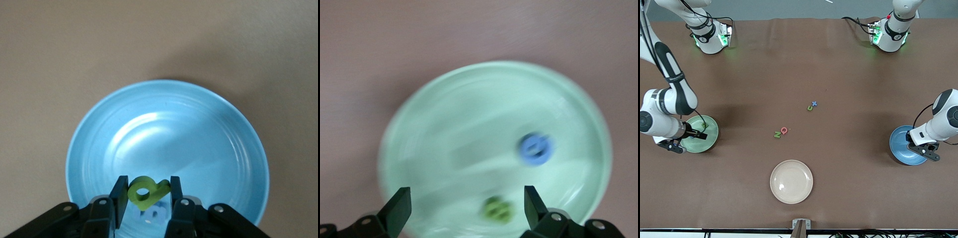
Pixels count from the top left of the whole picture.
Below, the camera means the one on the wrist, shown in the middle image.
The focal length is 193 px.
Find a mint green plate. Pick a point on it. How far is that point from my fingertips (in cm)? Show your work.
Where the fingertips would meet: at (467, 189), depth ≈ 16.4 cm
Mint green plate: at (469, 109), depth ≈ 17.1 cm
Forward = object depth - fingertip depth = 17.1 - 16.4 = 0.7 cm
Right of the fingertips ≈ 0.1 cm
Down from the fingertips ≈ -6.9 cm
Total distance = √(forward² + right² + down²) = √(0.7² + 0.1² + (-6.9)²) = 6.9 cm
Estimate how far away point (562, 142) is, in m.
0.179
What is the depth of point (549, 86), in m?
0.154
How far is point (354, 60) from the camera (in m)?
0.162
